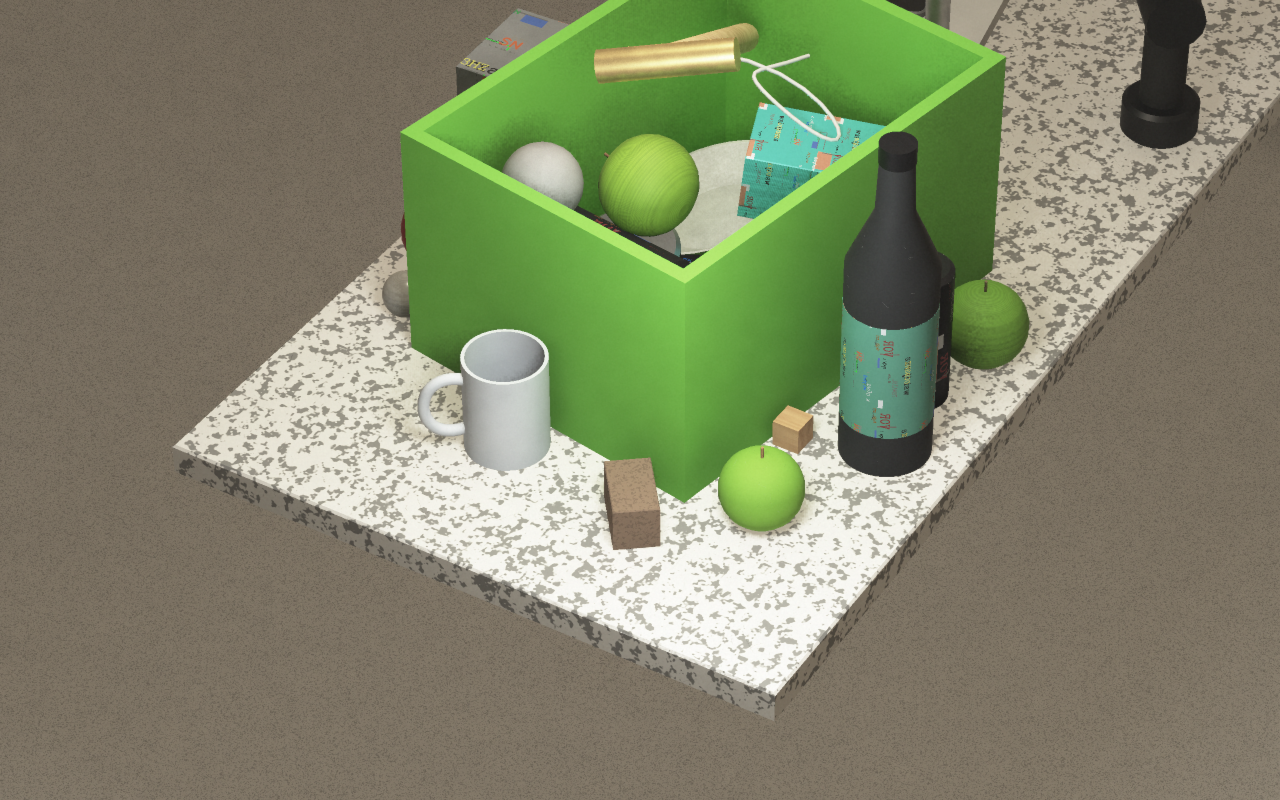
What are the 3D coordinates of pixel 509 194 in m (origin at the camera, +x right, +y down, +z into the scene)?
(-0.102, -0.161, 3.122)

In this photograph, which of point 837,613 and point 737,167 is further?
point 737,167

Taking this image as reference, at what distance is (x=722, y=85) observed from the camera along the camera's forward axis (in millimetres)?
3489

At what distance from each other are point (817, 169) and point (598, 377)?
0.264 meters

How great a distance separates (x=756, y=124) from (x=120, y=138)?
1759mm

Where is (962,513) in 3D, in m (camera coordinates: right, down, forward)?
(0.351, 0.123, 4.341)

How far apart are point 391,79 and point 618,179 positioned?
6.088ft

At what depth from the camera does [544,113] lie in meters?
3.299

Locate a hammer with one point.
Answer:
(677, 56)

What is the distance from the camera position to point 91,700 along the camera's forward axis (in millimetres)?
4121

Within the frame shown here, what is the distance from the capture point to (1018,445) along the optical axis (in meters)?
4.429

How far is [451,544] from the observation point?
3.129 meters

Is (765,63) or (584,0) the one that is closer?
(765,63)

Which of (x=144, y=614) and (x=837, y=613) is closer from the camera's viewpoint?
(x=837, y=613)

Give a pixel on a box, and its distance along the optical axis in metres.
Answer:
(632, 503), 3.105 metres

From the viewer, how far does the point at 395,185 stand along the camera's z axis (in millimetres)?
4810

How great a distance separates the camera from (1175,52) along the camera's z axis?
11.417 ft

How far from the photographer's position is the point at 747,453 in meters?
3.117

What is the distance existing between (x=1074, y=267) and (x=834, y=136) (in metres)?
0.259
